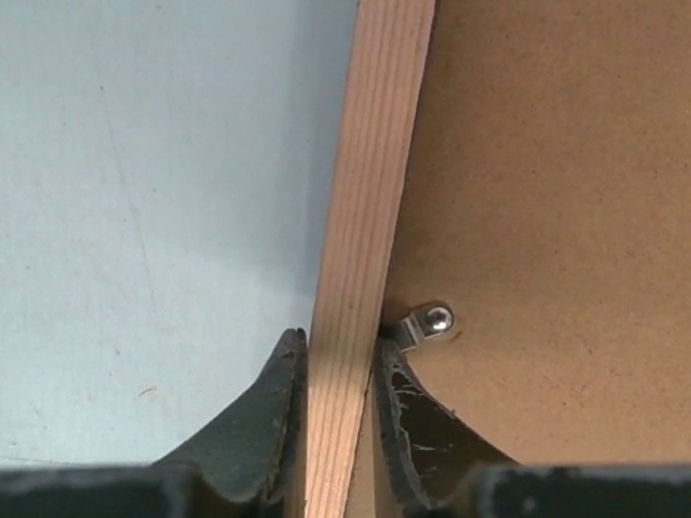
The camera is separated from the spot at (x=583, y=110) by 13.3 cm.
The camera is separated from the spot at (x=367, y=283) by 13.2 cm.
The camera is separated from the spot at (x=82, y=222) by 16.8 cm.
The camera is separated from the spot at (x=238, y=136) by 15.4 cm.
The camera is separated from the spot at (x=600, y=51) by 12.9 cm.
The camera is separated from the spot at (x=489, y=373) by 15.2 cm.
